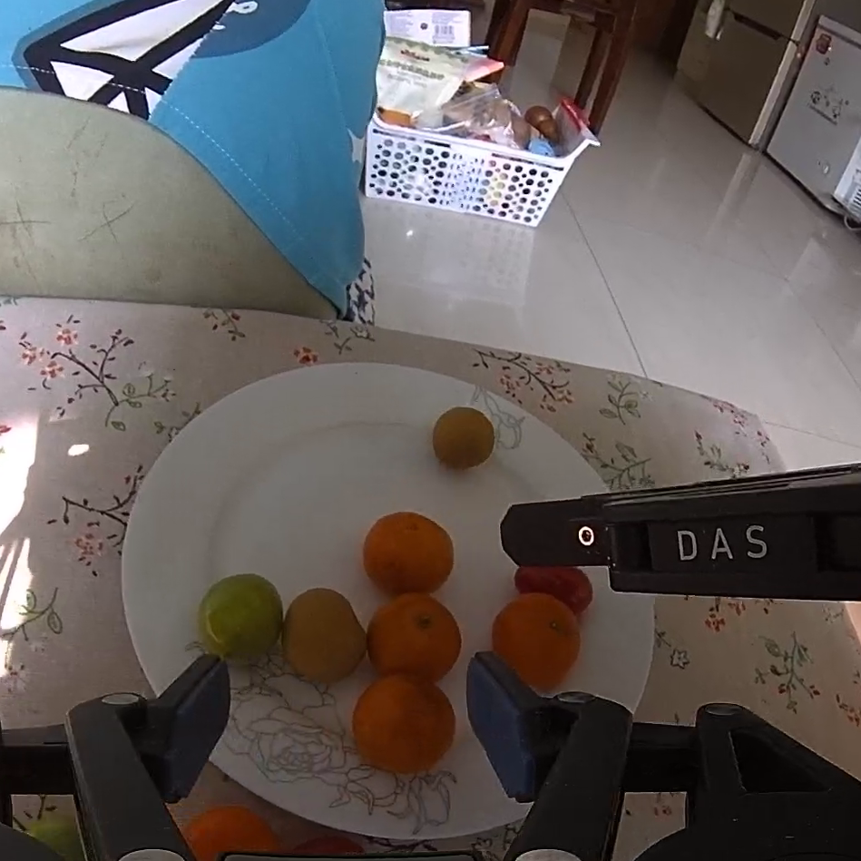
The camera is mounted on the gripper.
The brown kiwi, as compared with the red fruit near (555, 587), is found further to the left in the image.
Centring the green fruit near (239, 616) horizontally in the photo means moving it to the right.
To reach the white plate near (278, 460), the red fruit near (555, 587) would have to move horizontally in the image, toward the left.
